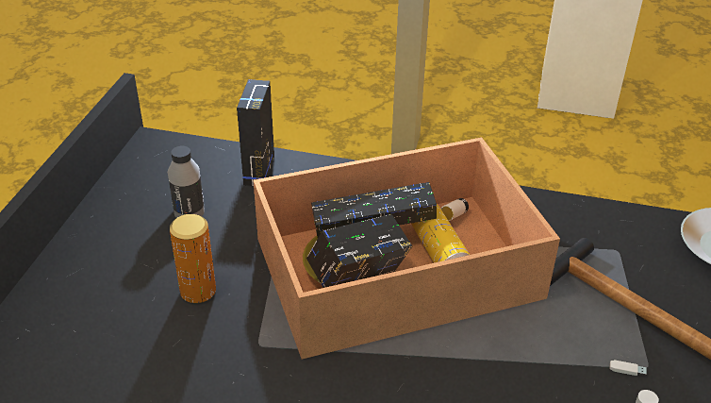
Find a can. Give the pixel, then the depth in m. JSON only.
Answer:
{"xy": [193, 258], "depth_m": 1.194}

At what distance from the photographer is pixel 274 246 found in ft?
3.971

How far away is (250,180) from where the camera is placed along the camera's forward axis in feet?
4.811

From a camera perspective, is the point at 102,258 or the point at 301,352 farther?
the point at 102,258

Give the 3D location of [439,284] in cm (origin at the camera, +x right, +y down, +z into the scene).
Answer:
(11.6, 11.4, 117.1)

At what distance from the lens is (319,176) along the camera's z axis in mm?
1316

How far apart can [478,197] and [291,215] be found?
1.045 ft

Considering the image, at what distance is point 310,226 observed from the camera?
1.373m

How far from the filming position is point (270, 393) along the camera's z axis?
3.709ft

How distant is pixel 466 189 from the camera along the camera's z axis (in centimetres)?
143.5

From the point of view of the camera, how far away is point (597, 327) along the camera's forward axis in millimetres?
1225

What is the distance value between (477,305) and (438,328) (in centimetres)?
6.7

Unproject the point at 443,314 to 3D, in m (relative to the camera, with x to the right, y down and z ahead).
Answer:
(0.126, 0.162, 1.214)

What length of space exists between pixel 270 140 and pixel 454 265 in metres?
0.474

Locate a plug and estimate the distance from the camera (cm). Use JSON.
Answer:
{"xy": [627, 368], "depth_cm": 115.8}

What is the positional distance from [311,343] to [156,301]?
258 millimetres

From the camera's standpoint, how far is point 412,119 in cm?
281.1

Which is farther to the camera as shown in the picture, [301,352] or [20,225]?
[20,225]

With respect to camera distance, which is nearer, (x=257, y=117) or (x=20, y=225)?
(x=20, y=225)
